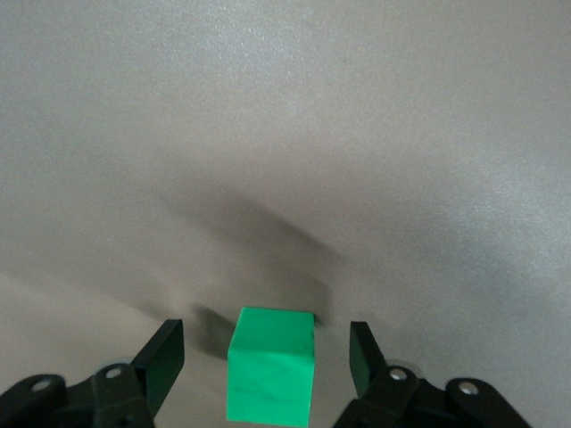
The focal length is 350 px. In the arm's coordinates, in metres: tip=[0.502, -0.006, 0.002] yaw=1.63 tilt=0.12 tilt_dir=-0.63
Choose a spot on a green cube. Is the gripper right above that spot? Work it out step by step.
Green cube: pixel (270, 352)
Where the gripper would land: (266, 348)
Offset right in the picture ≈ 0.007 m
Offset up in the picture ≈ 0.020 m
Picture right, in the arm's axes = (cos(yaw), sin(yaw)) = (cos(1.63), sin(1.63)) = (-0.059, 0.998)
Picture up, in the arm's axes = (-sin(yaw), cos(yaw)) = (-0.998, -0.059)
Move = offset right * picture right + offset up * picture up = 0.007 * (-0.059, 0.998) + 0.020 * (-0.998, -0.059) = (-0.020, 0.006) m
Goal = tip + move = (0.502, -0.006) + (-0.020, 0.006) = (0.482, 0.000) m
Distance to move = sqrt((-0.020)^2 + 0.006^2) = 0.021 m
Lined up (within 0.02 m)? 0.021 >= 0.02, so no
